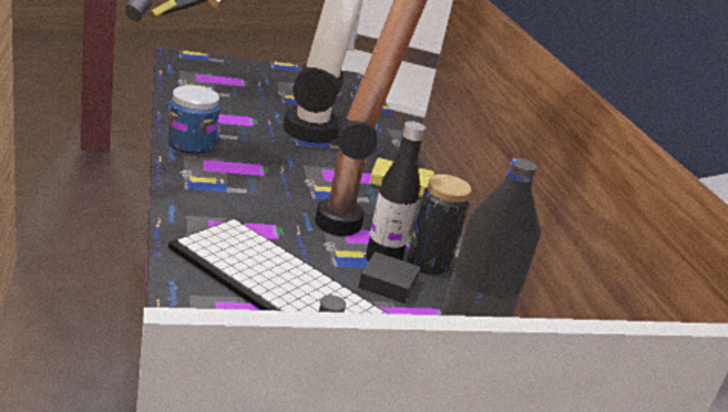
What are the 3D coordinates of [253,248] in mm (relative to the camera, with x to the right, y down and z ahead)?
(-164, 64, 1221)

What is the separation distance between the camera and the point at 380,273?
1.21m

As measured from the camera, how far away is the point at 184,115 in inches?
57.50

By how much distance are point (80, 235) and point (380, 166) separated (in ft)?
3.83

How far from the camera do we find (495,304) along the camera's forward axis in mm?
970

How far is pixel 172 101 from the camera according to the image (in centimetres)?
147.8

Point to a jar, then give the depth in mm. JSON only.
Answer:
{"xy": [193, 120], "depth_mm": 1464}

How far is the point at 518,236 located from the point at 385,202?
334 mm

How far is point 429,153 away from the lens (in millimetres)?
2147

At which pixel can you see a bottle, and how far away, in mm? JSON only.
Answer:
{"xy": [397, 198], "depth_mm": 1217}

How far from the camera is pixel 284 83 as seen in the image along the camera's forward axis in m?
1.92

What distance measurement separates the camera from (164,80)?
1789 mm

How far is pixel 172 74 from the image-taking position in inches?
72.03

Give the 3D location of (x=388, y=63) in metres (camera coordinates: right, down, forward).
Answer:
(0.037, -0.211, 1.216)

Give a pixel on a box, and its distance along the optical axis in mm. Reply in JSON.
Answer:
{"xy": [390, 277], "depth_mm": 1200}

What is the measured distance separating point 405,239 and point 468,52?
814mm
